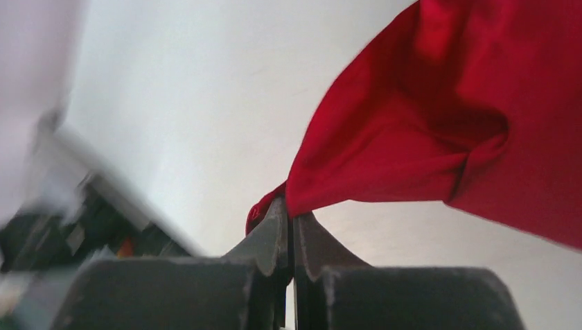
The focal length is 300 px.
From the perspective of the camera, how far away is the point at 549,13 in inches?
6.21

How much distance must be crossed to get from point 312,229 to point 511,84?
0.519ft

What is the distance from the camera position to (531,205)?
0.653ft

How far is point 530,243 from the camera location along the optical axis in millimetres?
236

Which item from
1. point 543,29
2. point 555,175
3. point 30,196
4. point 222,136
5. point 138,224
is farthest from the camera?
point 30,196

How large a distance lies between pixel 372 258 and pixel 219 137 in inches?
9.07

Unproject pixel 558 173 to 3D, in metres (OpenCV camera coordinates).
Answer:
(0.169, 0.005, 0.184)

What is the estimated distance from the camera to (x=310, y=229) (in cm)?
9.7

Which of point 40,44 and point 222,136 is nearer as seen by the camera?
point 222,136

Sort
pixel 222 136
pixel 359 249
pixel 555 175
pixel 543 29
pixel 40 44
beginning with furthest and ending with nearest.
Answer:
pixel 40 44 → pixel 222 136 → pixel 359 249 → pixel 555 175 → pixel 543 29

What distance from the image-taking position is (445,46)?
18.0 cm

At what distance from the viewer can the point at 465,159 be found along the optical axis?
199 mm

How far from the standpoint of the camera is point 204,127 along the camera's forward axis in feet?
1.290

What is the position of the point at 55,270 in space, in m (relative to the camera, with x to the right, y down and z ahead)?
(-0.311, 0.139, 0.394)

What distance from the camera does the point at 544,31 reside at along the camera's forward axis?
16.0 centimetres

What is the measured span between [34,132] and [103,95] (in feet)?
0.845

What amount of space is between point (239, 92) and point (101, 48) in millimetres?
296

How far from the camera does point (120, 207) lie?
0.479m

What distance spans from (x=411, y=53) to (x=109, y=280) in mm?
203

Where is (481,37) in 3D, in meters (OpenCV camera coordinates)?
(0.111, -0.075, 0.171)

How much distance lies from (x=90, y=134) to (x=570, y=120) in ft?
2.052

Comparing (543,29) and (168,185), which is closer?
(543,29)

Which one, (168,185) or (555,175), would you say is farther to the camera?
(168,185)
